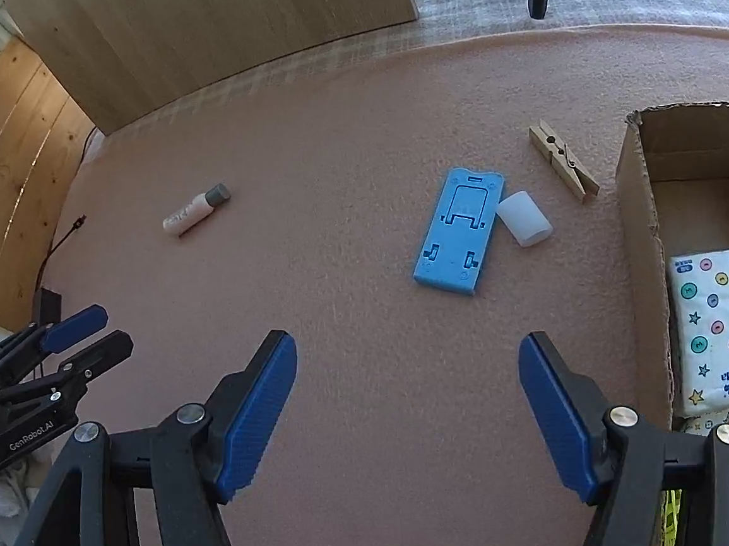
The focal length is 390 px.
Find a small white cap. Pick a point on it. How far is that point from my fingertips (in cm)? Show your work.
Where the fingertips would meet: at (409, 342), depth ≈ 12.9 cm
Small white cap: at (523, 218), depth ≈ 21.1 cm
Ahead = object depth - fingertip depth = 21.1 - 12.9 = 8.2 cm
Right of the fingertips ≈ 6.4 cm
Down from the fingertips ≈ -4.6 cm
Distance = sqrt(ahead^2 + right^2 + down^2) = sqrt(8.2^2 + 6.4^2 + (-4.6)^2) = 11.4 cm
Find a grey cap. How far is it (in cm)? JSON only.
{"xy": [219, 194], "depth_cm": 30.2}
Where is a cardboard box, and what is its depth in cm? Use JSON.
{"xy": [641, 201], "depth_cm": 14.7}
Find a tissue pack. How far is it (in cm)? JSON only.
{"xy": [723, 331], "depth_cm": 12.5}
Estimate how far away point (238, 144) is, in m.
0.341
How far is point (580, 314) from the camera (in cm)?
19.1
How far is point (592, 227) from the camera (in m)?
0.206
